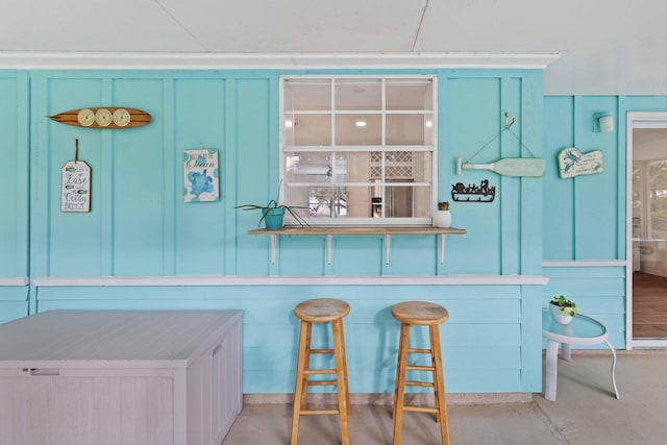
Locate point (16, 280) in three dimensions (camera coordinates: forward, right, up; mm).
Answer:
(2057, -2163, -398)

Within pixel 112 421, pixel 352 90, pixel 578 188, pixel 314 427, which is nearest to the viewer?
pixel 112 421

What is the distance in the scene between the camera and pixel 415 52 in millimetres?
1984

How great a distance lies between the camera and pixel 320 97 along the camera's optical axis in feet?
7.95

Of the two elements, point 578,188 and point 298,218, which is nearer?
point 298,218

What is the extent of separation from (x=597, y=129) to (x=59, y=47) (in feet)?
13.9

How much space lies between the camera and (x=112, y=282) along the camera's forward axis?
6.77 feet

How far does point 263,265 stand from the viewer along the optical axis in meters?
2.11

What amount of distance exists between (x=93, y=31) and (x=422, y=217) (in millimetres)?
2356

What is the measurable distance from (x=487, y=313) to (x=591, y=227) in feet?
5.19

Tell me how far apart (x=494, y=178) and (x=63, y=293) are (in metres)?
3.10

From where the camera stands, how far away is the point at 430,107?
2180 mm

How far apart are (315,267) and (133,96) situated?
1737 mm

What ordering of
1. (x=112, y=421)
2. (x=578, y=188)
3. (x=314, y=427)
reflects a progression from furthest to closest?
(x=578, y=188), (x=314, y=427), (x=112, y=421)

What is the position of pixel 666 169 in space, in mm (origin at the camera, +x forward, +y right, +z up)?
(2943, 3248, 518)

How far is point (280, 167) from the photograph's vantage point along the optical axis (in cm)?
211

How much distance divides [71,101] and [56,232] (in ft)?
3.02

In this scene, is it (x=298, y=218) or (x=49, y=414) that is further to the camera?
(x=298, y=218)

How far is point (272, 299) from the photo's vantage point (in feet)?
6.88

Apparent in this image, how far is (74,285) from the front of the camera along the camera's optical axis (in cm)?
207

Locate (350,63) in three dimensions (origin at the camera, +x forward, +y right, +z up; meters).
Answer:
(2.06, 0.12, 1.09)

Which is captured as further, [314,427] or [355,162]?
[355,162]

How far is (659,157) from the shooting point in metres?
2.94
